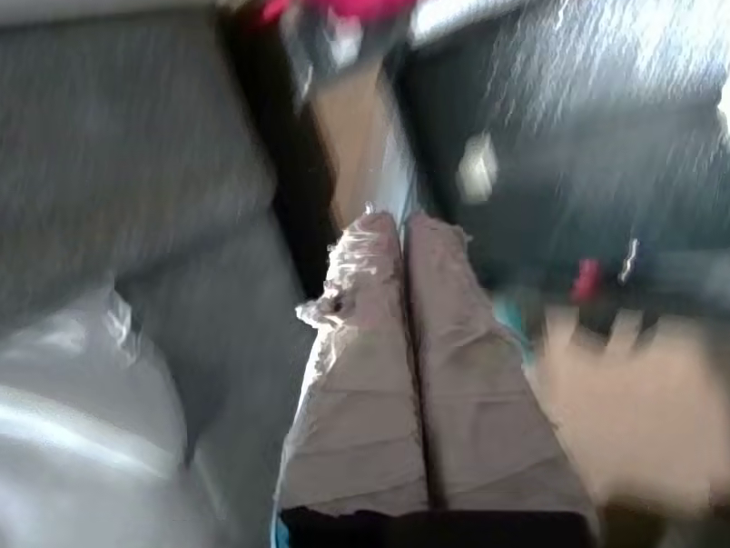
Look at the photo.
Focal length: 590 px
How far is the surface at [79, 200] away from the surface at [711, 209]? (in cm) Roughly is fine. My estimate is 52 cm.
How far from the camera would you say the surface at [655, 120] is? (in cm) Roughly is fine. 31 cm or so.
How far is the surface at [79, 200] from me, looking through this camera? (in cm) Roughly is fine. Looks like 55 cm.
What's the depth to the surface at [262, 197]? (in cm) Roughly is fine. Somewhere near 69 cm.
